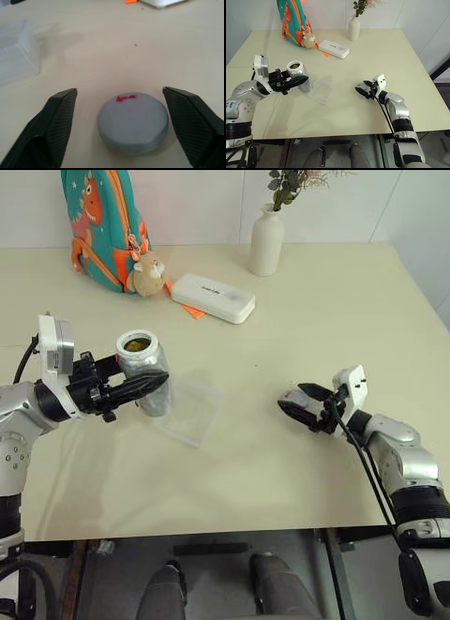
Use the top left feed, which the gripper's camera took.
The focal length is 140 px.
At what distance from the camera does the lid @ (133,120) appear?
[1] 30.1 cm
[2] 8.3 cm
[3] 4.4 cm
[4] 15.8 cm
2
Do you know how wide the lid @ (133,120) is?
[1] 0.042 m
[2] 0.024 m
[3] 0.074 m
1
